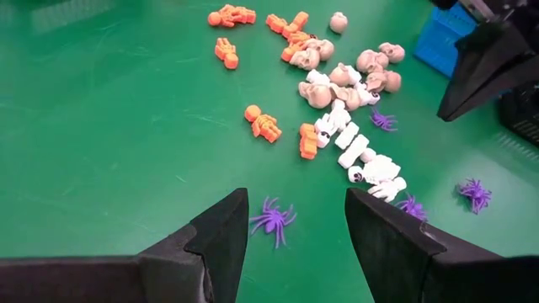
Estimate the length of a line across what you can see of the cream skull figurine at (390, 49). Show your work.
Actual size ~ 2.9 cm
Endpoints: (385, 43), (401, 60)
Size in the image = sqrt((401 - 385)**2 + (60 - 43)**2) = 23 px
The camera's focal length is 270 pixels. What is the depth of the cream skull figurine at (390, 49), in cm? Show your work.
Depth = focal length * actual size / size in the image = 270 * 2.9 / 23 = 34.0 cm
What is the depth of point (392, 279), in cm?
7.2
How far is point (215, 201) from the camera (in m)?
0.175
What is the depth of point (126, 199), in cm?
15.6
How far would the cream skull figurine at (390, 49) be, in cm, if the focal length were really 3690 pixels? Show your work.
Depth = focal length * actual size / size in the image = 3690 * 2.9 / 23 = 465.3 cm
